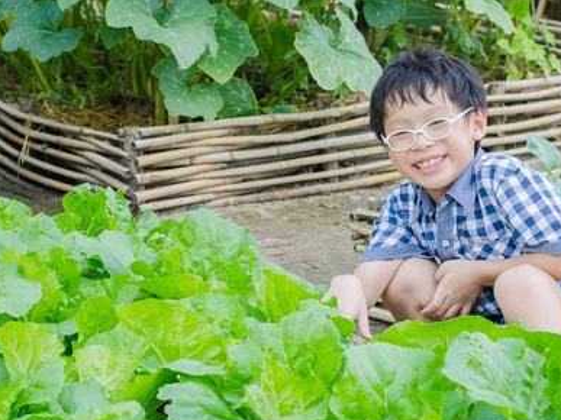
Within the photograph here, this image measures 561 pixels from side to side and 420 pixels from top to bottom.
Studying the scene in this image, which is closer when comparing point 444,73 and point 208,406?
point 208,406

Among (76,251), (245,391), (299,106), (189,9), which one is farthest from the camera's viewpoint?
(299,106)

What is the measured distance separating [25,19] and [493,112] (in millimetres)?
1938

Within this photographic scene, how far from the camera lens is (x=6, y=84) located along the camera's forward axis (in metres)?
5.34

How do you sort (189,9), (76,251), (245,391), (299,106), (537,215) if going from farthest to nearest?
(299,106)
(189,9)
(537,215)
(76,251)
(245,391)

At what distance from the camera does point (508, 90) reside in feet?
17.0

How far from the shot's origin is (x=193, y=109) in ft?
14.0

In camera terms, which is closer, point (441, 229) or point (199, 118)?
point (441, 229)

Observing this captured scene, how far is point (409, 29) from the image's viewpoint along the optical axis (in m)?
6.45

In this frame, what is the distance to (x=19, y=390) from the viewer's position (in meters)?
1.37

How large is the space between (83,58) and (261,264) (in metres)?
3.25

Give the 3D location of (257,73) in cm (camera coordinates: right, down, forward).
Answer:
(-10, -57, 511)

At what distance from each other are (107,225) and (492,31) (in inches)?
148

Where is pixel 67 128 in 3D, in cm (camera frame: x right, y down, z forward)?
(-80, -31, 457)

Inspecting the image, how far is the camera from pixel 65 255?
1803 millimetres

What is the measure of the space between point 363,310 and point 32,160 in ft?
8.81

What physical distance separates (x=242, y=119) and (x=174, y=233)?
253 centimetres

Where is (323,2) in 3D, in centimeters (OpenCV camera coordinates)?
(17, -82, 482)

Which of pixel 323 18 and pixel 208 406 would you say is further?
pixel 323 18

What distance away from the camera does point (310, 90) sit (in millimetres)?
5230

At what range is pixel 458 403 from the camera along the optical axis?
1.30m

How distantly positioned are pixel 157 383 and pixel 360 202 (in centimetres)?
331

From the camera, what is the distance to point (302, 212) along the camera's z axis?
14.9ft
